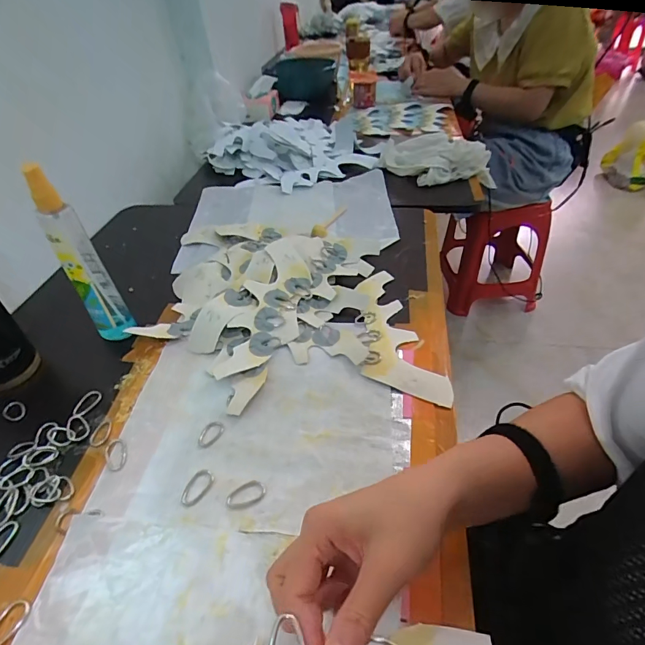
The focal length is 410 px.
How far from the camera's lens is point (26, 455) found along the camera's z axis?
1.316 ft

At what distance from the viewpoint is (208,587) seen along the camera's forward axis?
1.006ft

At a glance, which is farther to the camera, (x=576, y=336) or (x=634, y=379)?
(x=576, y=336)

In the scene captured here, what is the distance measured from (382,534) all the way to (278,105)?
51.84 inches

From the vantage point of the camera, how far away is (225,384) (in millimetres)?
439

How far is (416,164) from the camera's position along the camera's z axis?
2.707 ft

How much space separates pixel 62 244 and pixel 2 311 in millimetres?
114

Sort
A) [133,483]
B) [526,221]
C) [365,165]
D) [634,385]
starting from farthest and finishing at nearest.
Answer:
[526,221] > [365,165] > [133,483] > [634,385]

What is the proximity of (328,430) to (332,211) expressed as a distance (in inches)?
17.36

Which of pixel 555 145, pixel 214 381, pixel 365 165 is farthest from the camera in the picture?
pixel 555 145

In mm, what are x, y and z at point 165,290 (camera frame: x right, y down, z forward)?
(-240, -49, 622)

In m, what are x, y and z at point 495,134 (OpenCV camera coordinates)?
(0.572, -0.623, 1.348)

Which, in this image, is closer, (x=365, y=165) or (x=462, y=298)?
(x=365, y=165)

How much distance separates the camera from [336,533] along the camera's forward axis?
9.23 inches

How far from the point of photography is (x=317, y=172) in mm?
843

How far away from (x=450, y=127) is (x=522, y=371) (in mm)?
842

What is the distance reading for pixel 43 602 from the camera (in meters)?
0.307

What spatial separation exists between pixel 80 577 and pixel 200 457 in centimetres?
12.3

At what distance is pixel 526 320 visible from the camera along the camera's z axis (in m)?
1.639

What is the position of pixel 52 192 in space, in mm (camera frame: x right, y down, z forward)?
(-271, -130, 407)

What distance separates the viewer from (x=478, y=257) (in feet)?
5.648

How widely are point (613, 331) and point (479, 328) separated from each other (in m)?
0.556

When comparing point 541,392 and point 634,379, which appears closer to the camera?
point 634,379
